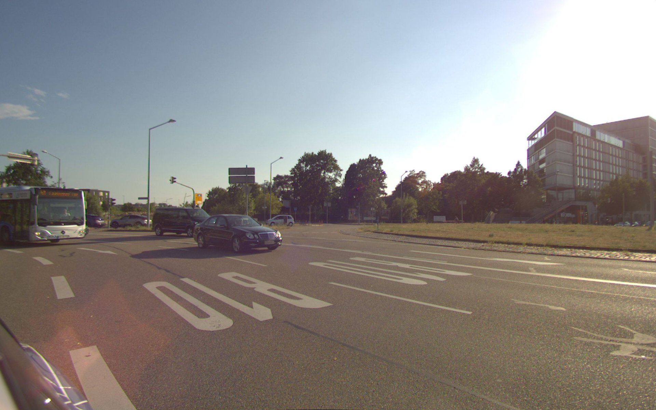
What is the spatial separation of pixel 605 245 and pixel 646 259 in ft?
9.01

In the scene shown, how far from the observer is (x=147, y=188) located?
108 ft

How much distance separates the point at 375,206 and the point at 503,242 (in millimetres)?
64910

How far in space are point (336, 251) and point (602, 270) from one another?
804cm

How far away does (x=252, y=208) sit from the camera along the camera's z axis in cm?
5988

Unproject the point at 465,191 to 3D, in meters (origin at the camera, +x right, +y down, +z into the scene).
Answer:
(27.88, -2.39, 66.81)

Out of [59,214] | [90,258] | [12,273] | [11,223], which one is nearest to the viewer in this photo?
[12,273]

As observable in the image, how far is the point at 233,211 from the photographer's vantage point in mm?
57647

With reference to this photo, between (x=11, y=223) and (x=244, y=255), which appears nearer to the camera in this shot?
(x=244, y=255)

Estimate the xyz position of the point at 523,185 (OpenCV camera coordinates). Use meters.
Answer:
(39.48, -3.52, 67.19)

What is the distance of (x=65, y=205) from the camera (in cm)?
1876

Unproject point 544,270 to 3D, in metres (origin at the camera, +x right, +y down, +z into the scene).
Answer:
(5.54, 1.62, 8.52)

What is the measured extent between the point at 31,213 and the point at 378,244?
1737 cm

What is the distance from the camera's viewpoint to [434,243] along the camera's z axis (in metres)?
15.6

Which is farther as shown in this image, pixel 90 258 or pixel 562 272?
pixel 90 258

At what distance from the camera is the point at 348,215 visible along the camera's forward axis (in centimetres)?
7985

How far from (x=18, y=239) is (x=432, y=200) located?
205 ft

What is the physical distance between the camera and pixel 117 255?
12889mm

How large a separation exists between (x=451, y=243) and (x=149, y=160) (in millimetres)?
29344

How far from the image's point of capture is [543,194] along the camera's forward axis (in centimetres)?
6392

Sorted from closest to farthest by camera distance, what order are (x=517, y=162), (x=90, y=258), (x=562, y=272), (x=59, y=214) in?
(x=562, y=272) → (x=90, y=258) → (x=59, y=214) → (x=517, y=162)

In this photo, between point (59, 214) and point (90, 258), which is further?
point (59, 214)

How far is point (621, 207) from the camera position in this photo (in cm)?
7587
